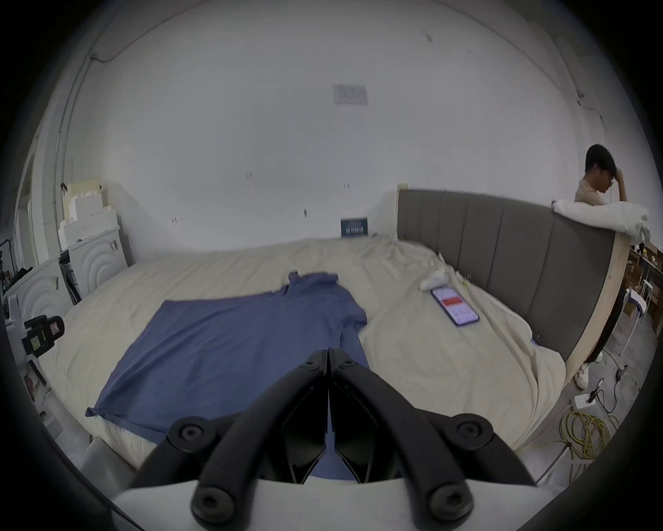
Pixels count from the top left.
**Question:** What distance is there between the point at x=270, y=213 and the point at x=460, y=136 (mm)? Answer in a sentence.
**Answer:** The distance of the point at x=270, y=213 from the point at x=460, y=136 is about 1519 mm.

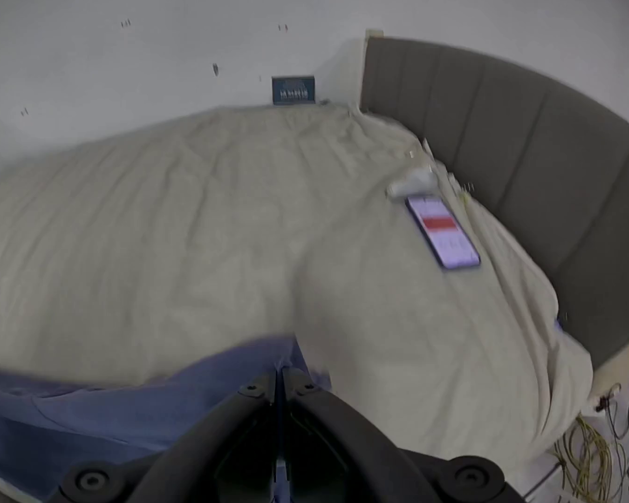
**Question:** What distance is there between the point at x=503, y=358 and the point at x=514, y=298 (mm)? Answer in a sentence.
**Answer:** The distance of the point at x=503, y=358 from the point at x=514, y=298 is about 95 mm.

